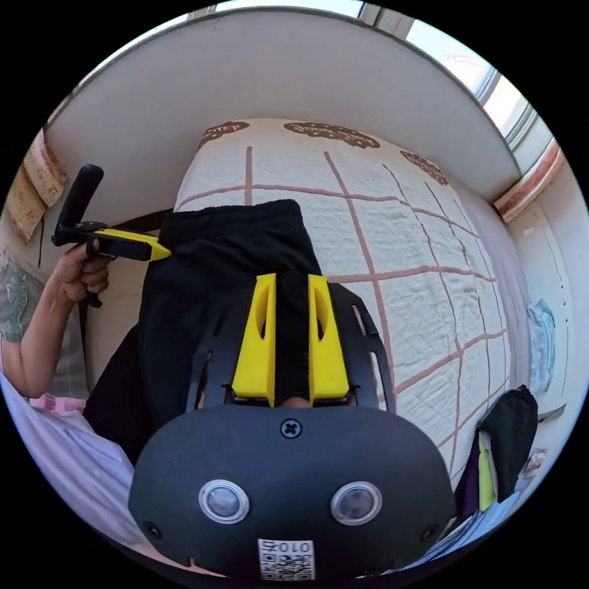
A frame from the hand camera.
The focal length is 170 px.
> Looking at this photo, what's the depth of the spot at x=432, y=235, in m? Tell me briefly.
In this image, the depth of the spot at x=432, y=235 is roughly 0.35 meters.
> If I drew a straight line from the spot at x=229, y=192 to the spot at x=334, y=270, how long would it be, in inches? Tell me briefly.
From the spot at x=229, y=192 to the spot at x=334, y=270 it is 10 inches.
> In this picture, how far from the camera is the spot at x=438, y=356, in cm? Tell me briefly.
The spot at x=438, y=356 lies at roughly 26 centimeters from the camera.
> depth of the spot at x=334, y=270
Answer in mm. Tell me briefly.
Seen from the camera, the spot at x=334, y=270 lies at a depth of 269 millimeters.
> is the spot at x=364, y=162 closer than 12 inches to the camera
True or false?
false
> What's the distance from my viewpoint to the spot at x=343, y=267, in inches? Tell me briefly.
The spot at x=343, y=267 sits 11 inches from the camera.
